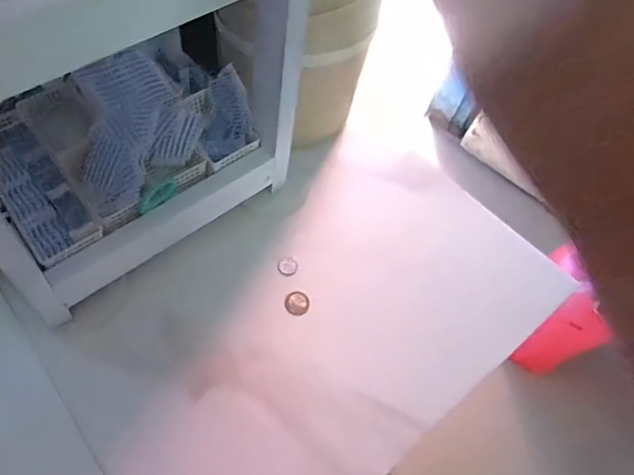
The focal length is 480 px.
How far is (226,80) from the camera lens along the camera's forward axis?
1.969 ft

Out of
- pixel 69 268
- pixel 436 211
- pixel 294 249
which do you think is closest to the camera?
pixel 69 268

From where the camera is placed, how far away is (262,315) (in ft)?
1.916

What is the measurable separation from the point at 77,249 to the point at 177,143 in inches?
6.98

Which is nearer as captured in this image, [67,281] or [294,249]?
[67,281]

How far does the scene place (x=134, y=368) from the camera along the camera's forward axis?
52.0 cm

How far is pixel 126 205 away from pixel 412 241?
0.330 metres

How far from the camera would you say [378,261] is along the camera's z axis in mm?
585

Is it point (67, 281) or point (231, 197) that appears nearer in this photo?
point (67, 281)

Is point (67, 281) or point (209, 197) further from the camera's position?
point (209, 197)

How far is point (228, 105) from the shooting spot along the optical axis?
23.80 inches

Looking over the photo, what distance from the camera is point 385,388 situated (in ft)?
1.803

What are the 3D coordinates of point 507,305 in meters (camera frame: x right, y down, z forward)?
(0.186, 0.068, 0.513)

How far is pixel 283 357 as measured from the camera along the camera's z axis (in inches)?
22.26

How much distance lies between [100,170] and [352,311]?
34.4 cm

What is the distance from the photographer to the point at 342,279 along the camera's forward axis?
59.5 centimetres

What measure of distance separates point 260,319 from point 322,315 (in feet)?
0.247

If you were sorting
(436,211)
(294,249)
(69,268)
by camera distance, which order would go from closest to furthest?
(69,268), (436,211), (294,249)

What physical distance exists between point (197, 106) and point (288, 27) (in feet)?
0.666

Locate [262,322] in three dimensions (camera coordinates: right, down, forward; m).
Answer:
(-0.067, 0.104, 0.579)

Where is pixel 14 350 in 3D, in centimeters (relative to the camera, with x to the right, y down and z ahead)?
(-37.5, 14.1, 54.6)

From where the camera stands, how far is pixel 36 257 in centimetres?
47.0

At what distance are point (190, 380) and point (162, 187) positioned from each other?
0.225 metres
